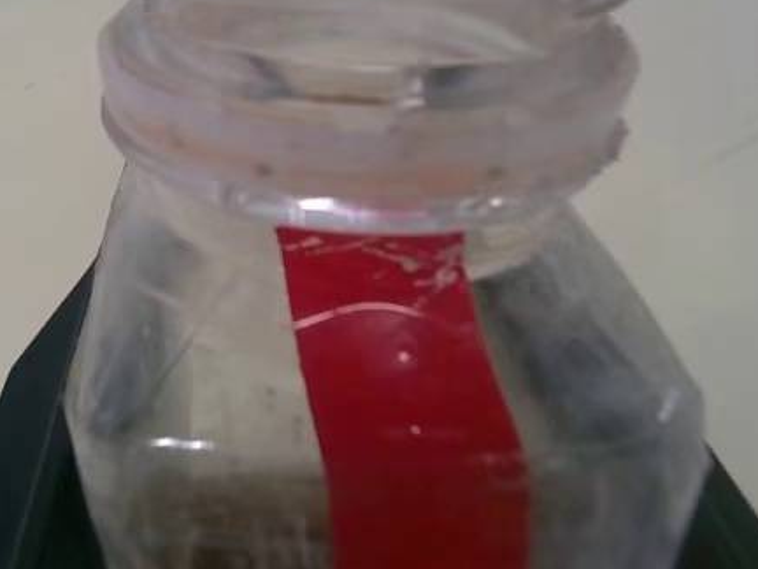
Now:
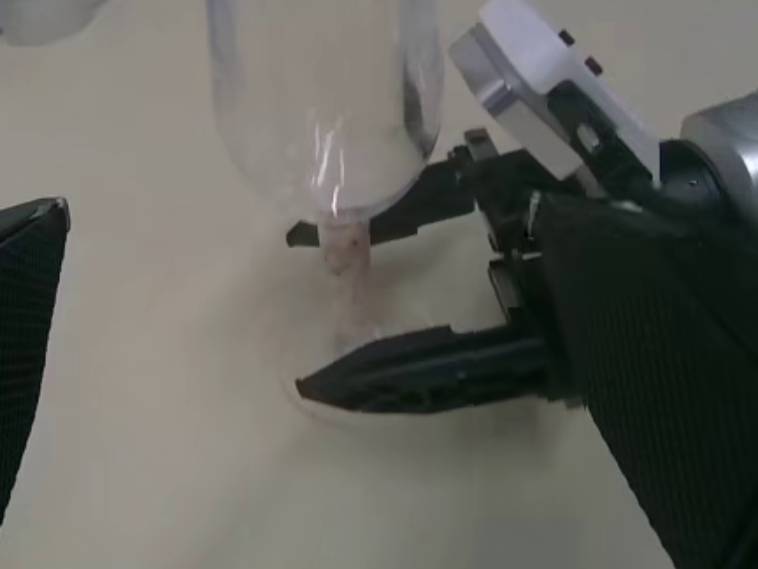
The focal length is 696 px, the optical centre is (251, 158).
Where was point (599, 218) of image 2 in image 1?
on the gripper
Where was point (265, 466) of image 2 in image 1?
out of view
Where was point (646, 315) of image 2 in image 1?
on the gripper
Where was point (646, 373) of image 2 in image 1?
on the gripper
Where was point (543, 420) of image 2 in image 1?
out of view
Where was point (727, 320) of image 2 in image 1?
on the gripper
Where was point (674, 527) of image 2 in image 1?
on the gripper
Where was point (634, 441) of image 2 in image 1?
on the gripper
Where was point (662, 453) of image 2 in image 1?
on the gripper
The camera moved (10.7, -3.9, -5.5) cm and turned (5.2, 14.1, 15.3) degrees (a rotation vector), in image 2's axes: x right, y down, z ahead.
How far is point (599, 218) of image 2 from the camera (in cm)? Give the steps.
Same point in image 1: it moves with the camera, so can't triangulate
Estimated depth ≈ 8.8 cm
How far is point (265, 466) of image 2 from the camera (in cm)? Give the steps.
Same point in image 1: out of view, so can't triangulate
Estimated depth ≈ 24.8 cm
